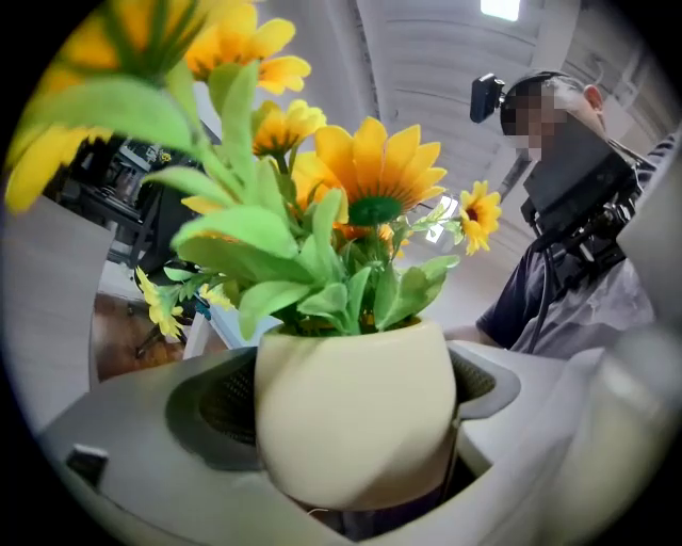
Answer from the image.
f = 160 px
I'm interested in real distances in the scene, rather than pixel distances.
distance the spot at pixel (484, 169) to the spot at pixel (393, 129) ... 1.2 m
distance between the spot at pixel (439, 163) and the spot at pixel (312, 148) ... 1.6 m
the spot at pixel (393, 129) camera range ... 1.2 m
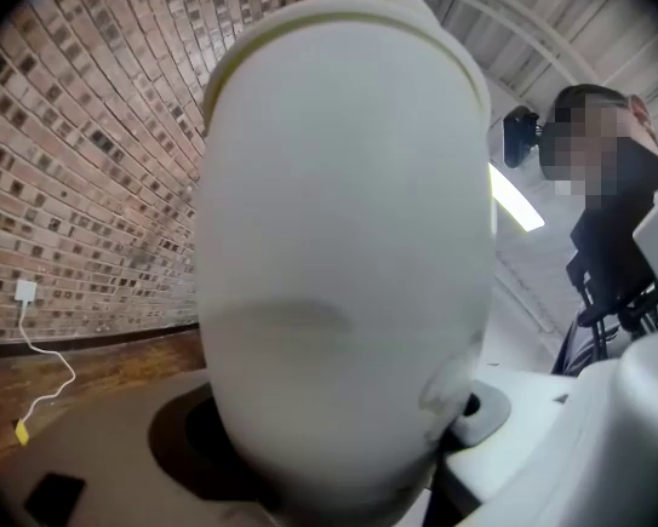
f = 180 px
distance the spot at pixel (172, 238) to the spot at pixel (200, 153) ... 0.5 m
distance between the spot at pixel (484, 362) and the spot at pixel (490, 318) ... 0.7 m
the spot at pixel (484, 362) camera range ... 2.0 m
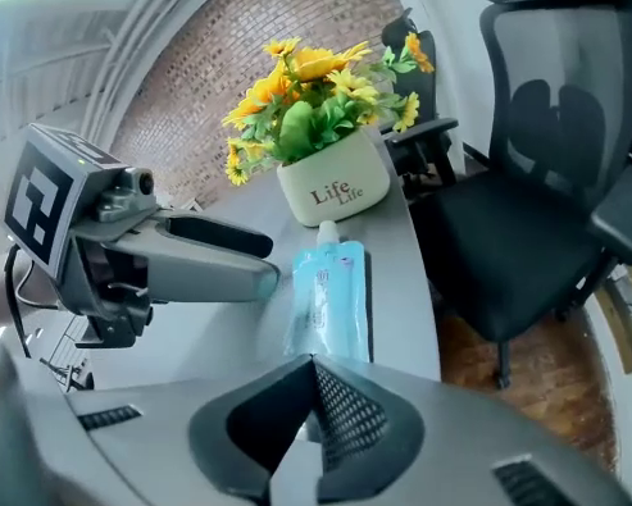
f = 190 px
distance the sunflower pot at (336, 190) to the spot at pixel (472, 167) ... 1.7 m
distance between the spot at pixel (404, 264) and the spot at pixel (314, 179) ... 0.1 m
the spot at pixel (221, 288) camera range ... 0.1 m
